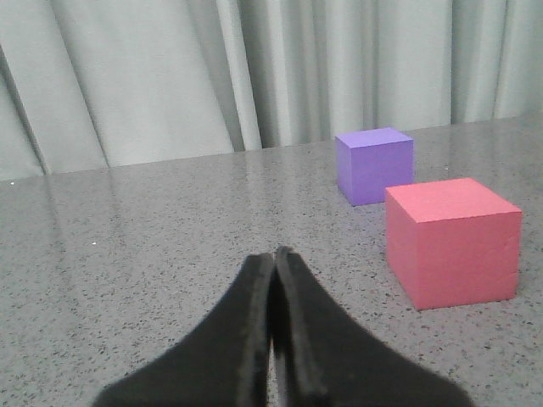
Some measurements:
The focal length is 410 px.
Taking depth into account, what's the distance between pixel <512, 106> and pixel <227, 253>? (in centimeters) 57cm
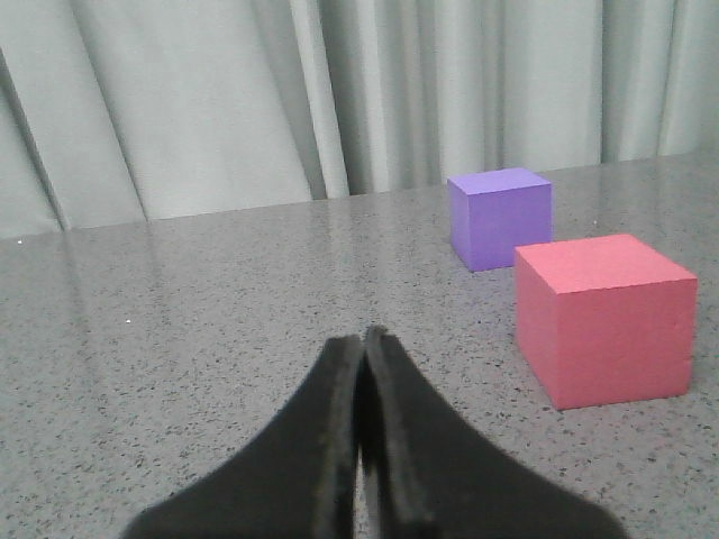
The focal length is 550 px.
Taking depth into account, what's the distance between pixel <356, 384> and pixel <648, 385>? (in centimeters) 20cm
